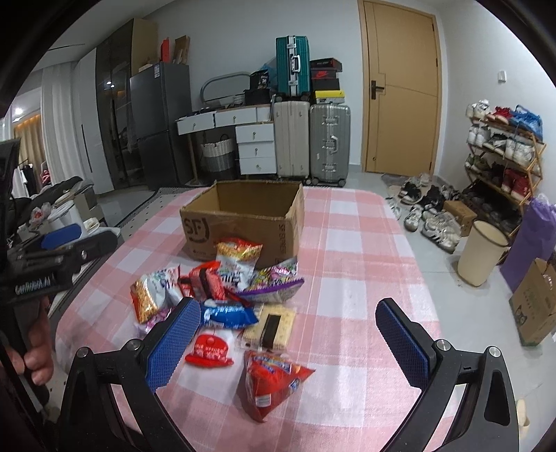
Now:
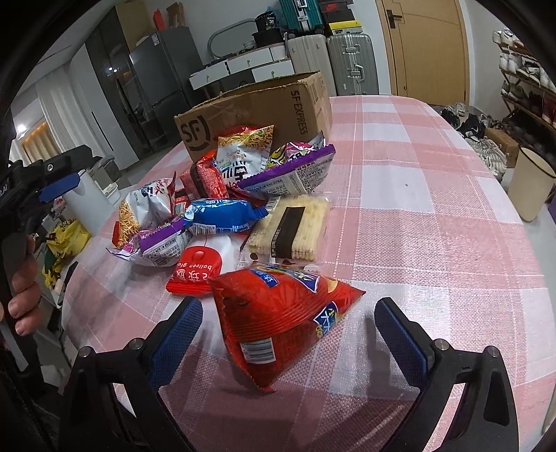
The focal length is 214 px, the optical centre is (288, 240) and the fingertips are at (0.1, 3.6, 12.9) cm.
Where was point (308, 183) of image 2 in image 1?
[283, 297]
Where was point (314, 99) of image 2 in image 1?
[294, 226]
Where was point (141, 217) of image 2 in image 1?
[159, 302]
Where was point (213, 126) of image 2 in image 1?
[213, 230]
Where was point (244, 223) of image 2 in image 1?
[242, 323]
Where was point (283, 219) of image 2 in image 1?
[267, 322]
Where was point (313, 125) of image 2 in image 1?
[291, 249]
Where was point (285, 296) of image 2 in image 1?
[276, 376]
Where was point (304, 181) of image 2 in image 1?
[281, 297]
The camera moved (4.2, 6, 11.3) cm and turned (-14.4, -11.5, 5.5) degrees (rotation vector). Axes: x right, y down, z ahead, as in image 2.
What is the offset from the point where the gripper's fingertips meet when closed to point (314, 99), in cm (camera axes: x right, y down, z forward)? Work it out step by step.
Same point in image 1: (294, 226)
Lens distortion: too large to triangulate
Estimated depth: about 22.6 cm
Right of the camera: about 3.4 cm
Down from the camera: about -17.9 cm
From the fingertips = (right, down, depth) - fingertips = (3.4, -17.9, 22.6) - (0.1, 3.6, 12.9) = (3.3, -21.5, 9.7) cm
Between the fingers? no
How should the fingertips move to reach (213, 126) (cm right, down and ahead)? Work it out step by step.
Same point in image 1: (213, 230)
Lens distortion: too large to triangulate
Estimated depth: about 26.0 cm
Right of the camera: about -10.6 cm
Down from the camera: about -16.4 cm
From the fingertips = (right, down, depth) - fingertips = (-10.6, -16.4, 26.0) - (0.1, 3.6, 12.9) = (-10.7, -20.0, 13.1) cm
Between the fingers? no
